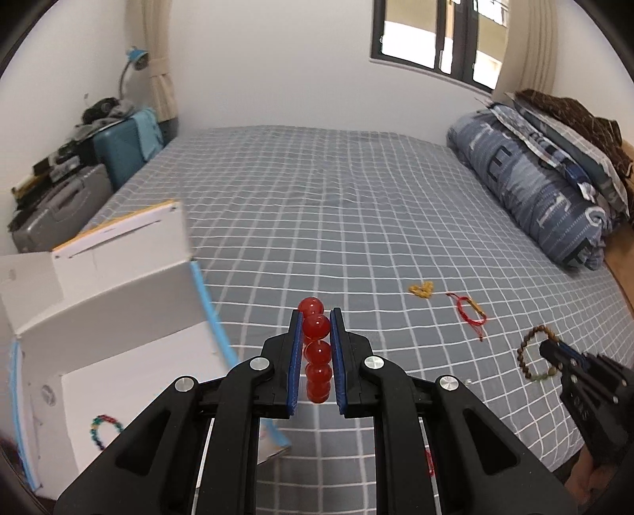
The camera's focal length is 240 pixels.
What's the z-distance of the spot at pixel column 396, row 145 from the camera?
96.1 cm
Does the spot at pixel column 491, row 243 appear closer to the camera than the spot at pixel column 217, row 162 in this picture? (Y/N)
Y
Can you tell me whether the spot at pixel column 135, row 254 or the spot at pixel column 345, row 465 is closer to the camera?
the spot at pixel column 345, row 465
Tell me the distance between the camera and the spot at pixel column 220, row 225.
53.2 cm
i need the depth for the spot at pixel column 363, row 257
47.3 cm
